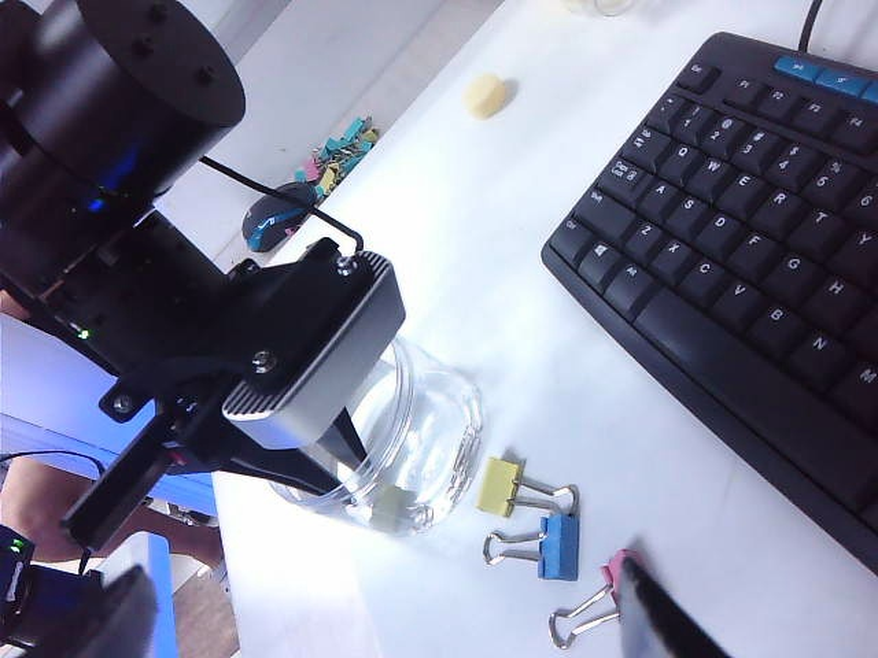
i need the depth for the stray teal binder clip near (556,558)
(in meters) Round it. Answer: 0.26 m
My fingers vs the stray teal binder clip near (556,558): how far apart, left to right? (in meters) Round it. Answer: 0.05 m to the right
